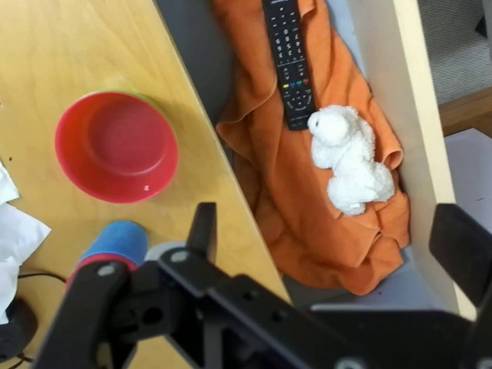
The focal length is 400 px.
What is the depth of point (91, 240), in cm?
49.2
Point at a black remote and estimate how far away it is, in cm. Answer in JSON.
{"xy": [289, 59], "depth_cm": 60.6}
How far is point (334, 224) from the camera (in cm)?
71.2
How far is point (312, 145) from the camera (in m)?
0.65
